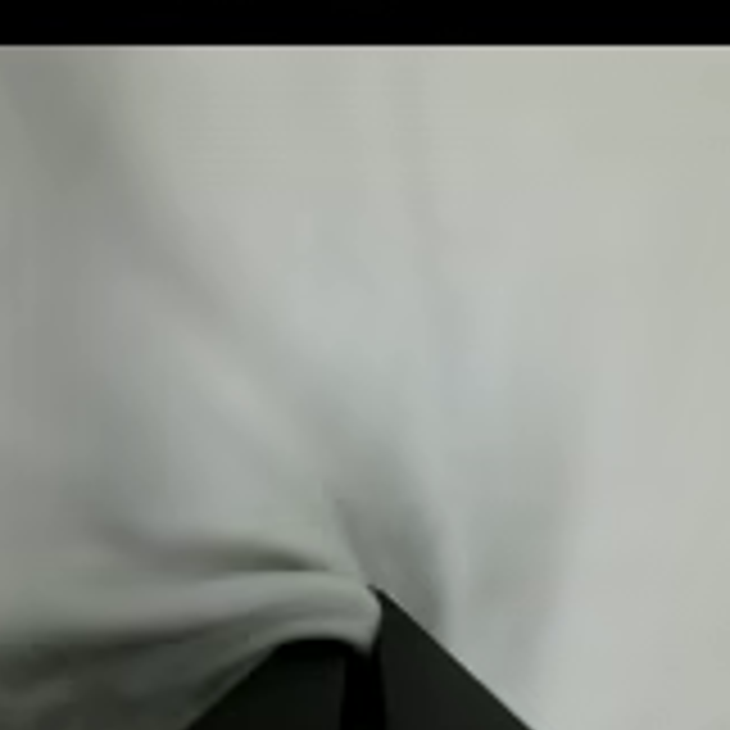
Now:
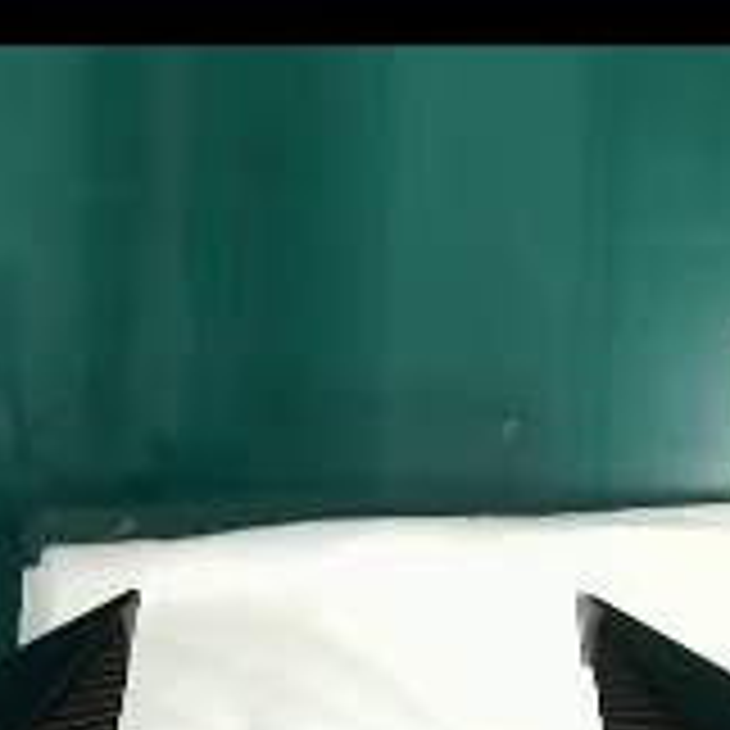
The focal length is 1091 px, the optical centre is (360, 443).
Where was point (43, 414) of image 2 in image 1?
out of view
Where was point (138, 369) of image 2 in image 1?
out of view
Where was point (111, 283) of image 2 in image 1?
out of view
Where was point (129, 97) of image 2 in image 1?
out of view
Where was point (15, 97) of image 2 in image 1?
out of view
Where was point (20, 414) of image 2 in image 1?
out of view
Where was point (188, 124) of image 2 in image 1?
out of view
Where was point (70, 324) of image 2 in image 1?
out of view
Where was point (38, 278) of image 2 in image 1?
out of view
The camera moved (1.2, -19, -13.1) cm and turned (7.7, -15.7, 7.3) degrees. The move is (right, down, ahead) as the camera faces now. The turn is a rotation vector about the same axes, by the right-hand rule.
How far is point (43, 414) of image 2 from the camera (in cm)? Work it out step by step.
Same point in image 1: out of view, so can't triangulate
Depth ≈ 23.6 cm
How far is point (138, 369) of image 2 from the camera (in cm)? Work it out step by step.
Same point in image 1: out of view, so can't triangulate
Depth ≈ 24.2 cm
